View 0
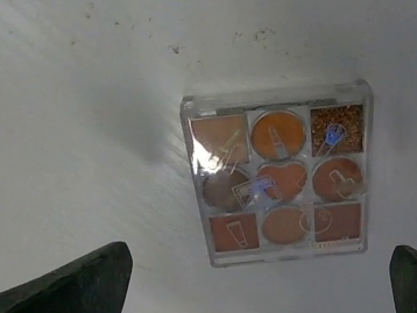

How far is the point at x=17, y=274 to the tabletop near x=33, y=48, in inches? 4.1
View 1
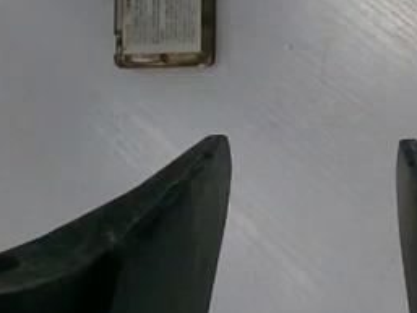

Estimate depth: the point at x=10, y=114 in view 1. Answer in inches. 15.0
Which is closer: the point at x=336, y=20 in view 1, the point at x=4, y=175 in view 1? point at x=336, y=20 in view 1
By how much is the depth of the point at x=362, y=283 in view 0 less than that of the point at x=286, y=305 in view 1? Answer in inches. 4.2
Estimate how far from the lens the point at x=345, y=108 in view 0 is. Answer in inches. 6.1
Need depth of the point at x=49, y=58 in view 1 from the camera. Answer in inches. 14.4
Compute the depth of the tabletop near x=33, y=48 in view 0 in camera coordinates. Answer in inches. 6.2
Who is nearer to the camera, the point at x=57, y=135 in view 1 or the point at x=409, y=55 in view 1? point at x=409, y=55 in view 1
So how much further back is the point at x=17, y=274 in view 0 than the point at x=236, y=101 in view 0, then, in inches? 1.9
